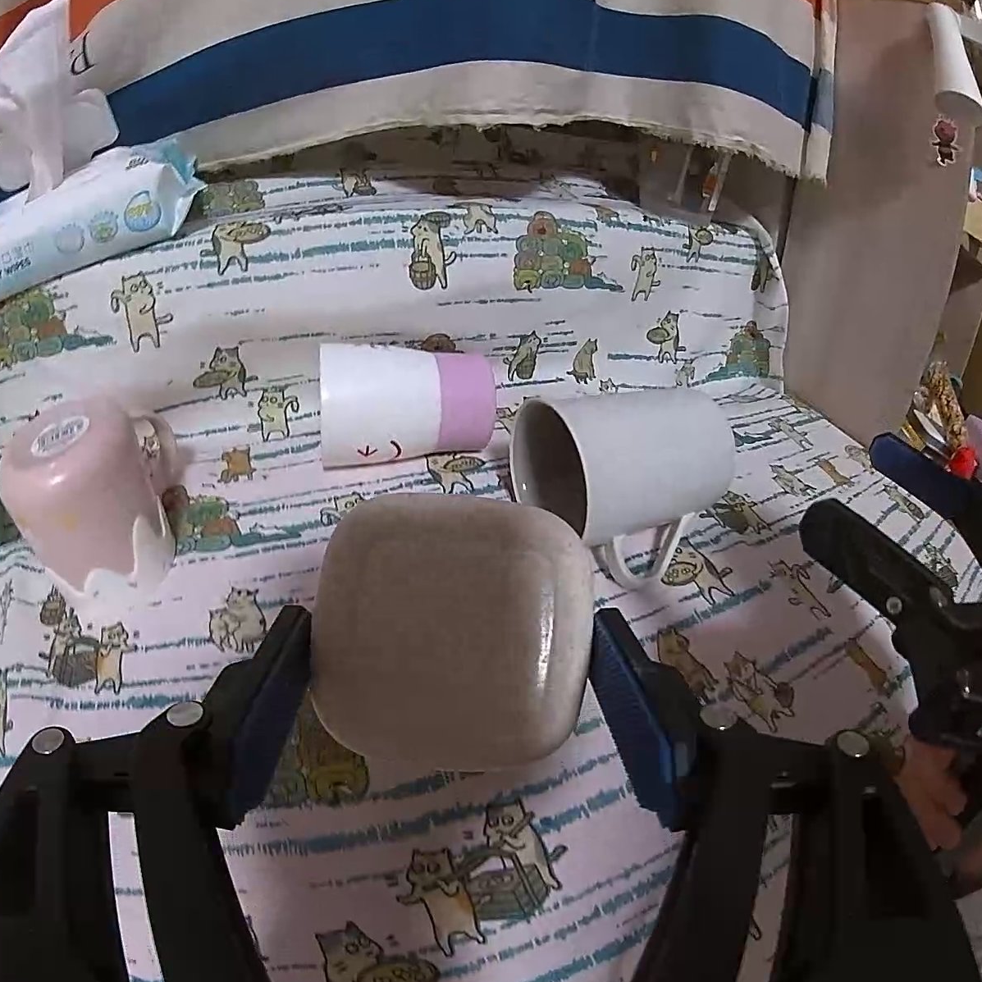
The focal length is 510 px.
**A crop window starts centred on the image; to move it farther from the baby wipes pack, should it slide right or left?**
right

**In an unmirrored copy of the camera image, which side of the white-and-pink cup at x=404, y=416 would the white mug appear on: right or left?**
right

**Does a band rising from the image's bottom edge touch the baby wipes pack before it touches the pink cup at x=79, y=502?**
no

**If some code reports x(the pink cup at x=79, y=502) > x(the white mug) for this photo, which way across the image, left or right, does its x-axis run?**
left

**Which direction, as seen by the camera, would carry the baby wipes pack toward the white-and-pink cup at x=404, y=416 rather than away from it: left or right?**
right

**Sorting by position in the frame with the lowest in the image listed first, which of the baby wipes pack or the beige speckled cup at x=453, y=625 comes first?**
the beige speckled cup

